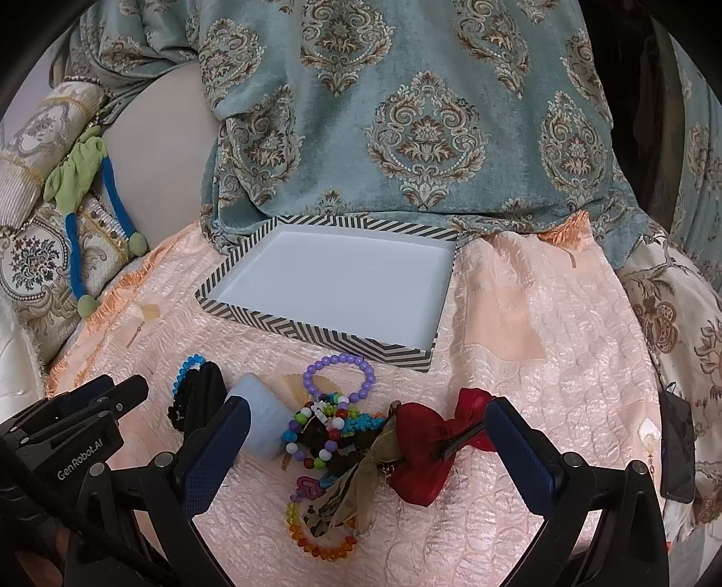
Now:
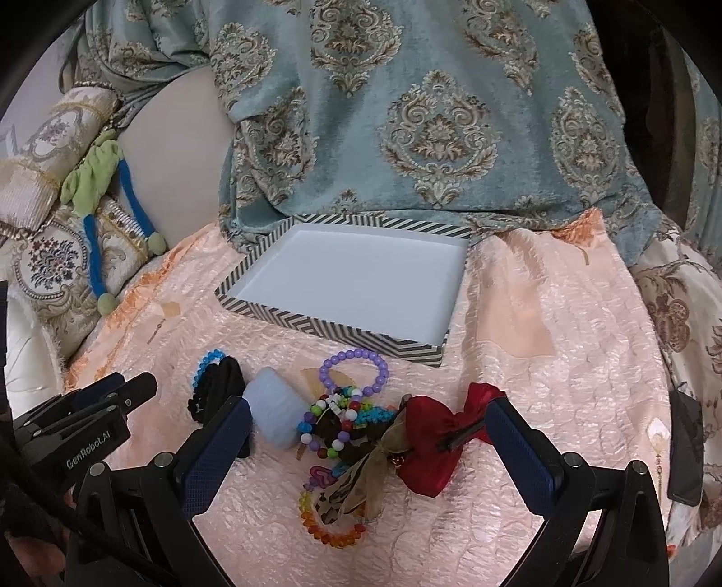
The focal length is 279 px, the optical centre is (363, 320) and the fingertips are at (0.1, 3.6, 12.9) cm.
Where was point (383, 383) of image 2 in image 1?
[369, 388]
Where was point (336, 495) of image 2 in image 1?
[325, 508]
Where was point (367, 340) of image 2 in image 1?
[353, 345]
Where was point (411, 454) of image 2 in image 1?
[403, 462]
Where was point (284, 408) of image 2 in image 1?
[268, 415]
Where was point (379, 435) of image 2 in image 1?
[368, 444]
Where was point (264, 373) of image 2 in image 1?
[246, 379]
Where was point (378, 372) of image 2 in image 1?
[364, 377]
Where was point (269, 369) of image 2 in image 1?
[250, 374]
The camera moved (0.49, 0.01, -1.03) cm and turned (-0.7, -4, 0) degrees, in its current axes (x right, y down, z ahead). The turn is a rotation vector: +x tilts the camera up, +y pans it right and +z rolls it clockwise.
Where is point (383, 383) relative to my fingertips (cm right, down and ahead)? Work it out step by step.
In image 1: (369, 388)
Lens distortion: small
With the camera's turn undone = (369, 388) rotated by (0.7, 4, 0) degrees = (389, 385)
Disparity in x = 389 - 383 = 6 px, too small to triangulate
Depth by eye ≈ 27.1 cm
Right of the camera = (x - centre x) · depth / focal length = (383 - 363) · 27.1 / 279 = 1.9 cm
Down from the camera = (y - centre y) · depth / focal length = (383 - 320) · 27.1 / 279 = 6.1 cm
From the fingertips = (right, down, depth) - fingertips = (1.9, 6.1, 27.1) - (0.1, 3.6, 12.9) = (1.8, 2.5, 14.2) cm
Is that point where the fingertips would close? no
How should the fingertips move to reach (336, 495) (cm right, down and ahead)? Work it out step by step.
In image 1: (325, 508)
Lens distortion: too large to triangulate
Depth by eye ≈ 16.7 cm
Right of the camera ≈ -1.9 cm
Down from the camera ≈ 12.2 cm
From the fingertips = (right, down, depth) - fingertips = (-1.9, 12.2, 16.7) - (0.1, 3.6, 12.9) = (-2.0, 8.6, 3.8) cm
Is that point where the fingertips would close? no
